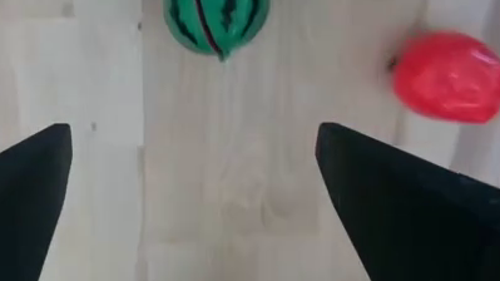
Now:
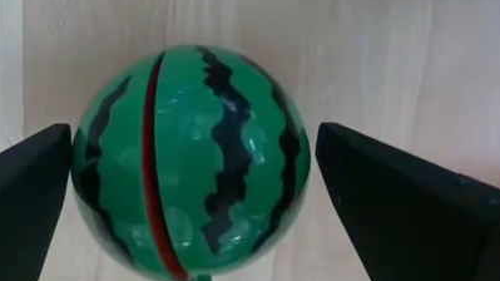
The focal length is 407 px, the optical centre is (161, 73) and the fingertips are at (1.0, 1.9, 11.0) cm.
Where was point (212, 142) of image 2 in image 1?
out of view
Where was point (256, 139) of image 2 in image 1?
out of view
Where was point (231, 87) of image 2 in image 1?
out of view
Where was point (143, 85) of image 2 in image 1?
out of view
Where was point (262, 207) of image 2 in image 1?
[244, 12]
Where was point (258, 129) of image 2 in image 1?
out of view
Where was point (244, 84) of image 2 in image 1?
out of view
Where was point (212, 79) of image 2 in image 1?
out of view
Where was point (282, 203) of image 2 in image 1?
[254, 11]
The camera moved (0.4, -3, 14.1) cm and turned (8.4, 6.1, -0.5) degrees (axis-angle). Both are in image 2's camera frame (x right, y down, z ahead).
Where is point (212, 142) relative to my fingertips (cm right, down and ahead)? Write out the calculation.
Match in image 1: out of view, so can't triangulate
Depth by eye ≈ 8.9 cm
Right of the camera = (x - centre x) × depth / focal length = (212 - 161) × 8.9 / 407 = 1.1 cm
Down from the camera = (y - centre y) × depth / focal length = (142 - 73) × 8.9 / 407 = 1.5 cm
Offset = (right, down, depth) - fingertips = (1.1, 1.5, 8.9) - (1.0, 1.9, 11.0) = (0.1, -0.4, -2.1) cm
Is that point where the fingertips would close? maybe
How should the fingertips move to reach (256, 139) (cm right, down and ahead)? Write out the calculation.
Match in image 1: out of view, so can't triangulate
Depth by eye ≈ 9.0 cm
Right of the camera = (x - centre x) × depth / focal length = (256 - 161) × 9.0 / 407 = 2.1 cm
Down from the camera = (y - centre y) × depth / focal length = (139 - 73) × 9.0 / 407 = 1.5 cm
Offset = (right, down, depth) - fingertips = (2.1, 1.5, 9.0) - (1.0, 1.9, 11.0) = (1.1, -0.4, -2.0) cm
Is that point where the fingertips would close? maybe
